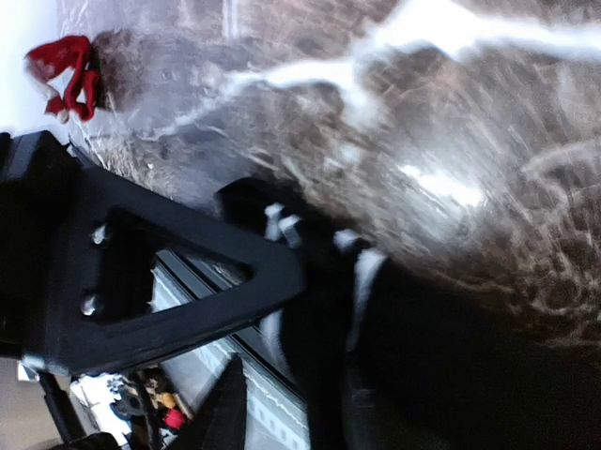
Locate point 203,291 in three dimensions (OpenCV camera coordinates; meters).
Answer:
(-0.055, 0.042, 0.192)

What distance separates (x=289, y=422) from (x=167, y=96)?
0.191 m

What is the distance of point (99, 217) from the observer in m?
0.084

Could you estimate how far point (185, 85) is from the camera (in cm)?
12.6

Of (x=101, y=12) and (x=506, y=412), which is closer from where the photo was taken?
(x=506, y=412)

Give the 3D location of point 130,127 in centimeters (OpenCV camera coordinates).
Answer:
(-11.5, -6.9, 20.2)

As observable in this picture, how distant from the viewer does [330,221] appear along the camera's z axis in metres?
0.092

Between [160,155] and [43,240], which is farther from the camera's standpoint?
[160,155]

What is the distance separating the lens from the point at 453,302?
69 mm

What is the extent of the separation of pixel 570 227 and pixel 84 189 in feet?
0.410

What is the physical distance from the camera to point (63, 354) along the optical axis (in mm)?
66

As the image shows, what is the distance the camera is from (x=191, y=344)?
8.8cm

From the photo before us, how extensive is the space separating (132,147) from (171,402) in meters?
0.492

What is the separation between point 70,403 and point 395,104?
0.137 metres

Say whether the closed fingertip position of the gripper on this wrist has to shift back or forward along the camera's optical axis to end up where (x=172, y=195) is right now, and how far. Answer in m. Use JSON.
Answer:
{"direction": "forward", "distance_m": 0.084}

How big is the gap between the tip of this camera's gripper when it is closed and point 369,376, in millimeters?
24

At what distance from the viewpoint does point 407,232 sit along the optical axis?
0.074 m

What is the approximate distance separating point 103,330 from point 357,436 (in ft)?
0.243

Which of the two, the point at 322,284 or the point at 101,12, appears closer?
the point at 322,284

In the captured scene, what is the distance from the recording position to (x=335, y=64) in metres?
0.071

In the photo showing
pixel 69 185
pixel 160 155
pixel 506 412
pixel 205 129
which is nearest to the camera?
pixel 506 412

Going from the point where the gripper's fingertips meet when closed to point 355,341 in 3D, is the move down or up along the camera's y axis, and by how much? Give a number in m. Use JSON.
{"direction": "up", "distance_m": 0.018}

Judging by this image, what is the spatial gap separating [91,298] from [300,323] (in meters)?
0.059

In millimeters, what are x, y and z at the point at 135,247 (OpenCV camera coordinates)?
(-54, 8, 103)

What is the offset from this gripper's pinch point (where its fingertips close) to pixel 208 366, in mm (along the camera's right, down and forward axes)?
(-69, 66, 149)

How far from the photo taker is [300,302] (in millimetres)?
89

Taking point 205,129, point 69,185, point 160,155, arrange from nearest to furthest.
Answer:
point 69,185, point 205,129, point 160,155
